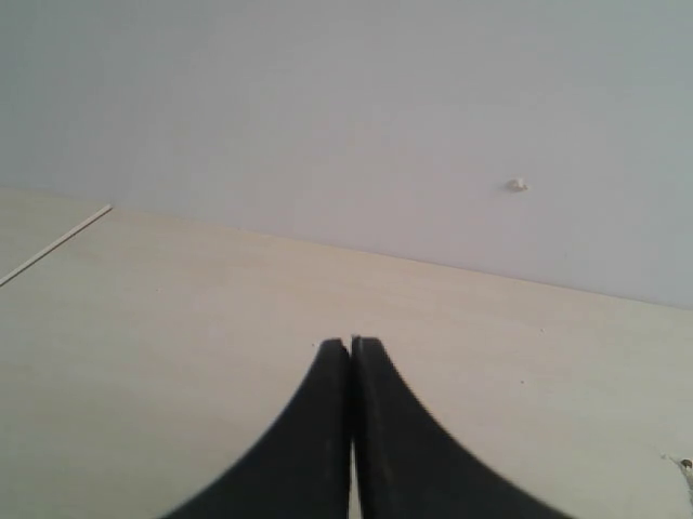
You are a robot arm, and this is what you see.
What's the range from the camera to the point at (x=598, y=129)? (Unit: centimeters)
59.4 centimeters
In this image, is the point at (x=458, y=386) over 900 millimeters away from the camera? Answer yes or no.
no
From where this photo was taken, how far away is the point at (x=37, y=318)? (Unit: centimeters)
49.5 centimeters
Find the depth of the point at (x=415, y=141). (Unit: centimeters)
62.8 centimeters
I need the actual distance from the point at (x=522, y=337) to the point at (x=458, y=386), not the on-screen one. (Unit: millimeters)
131 millimeters
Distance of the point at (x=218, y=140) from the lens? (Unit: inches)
26.0 inches
